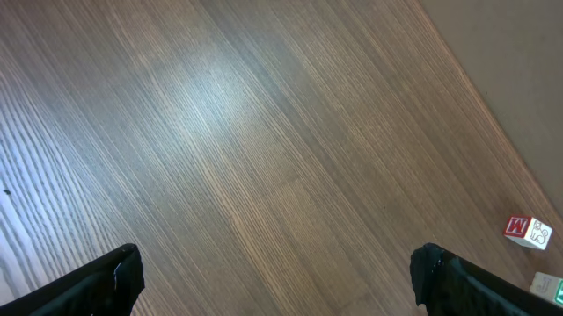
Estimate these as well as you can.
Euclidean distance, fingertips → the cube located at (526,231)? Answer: 401 millimeters
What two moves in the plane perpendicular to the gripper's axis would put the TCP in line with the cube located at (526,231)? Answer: 304 millimeters to the right, 163 millimeters down
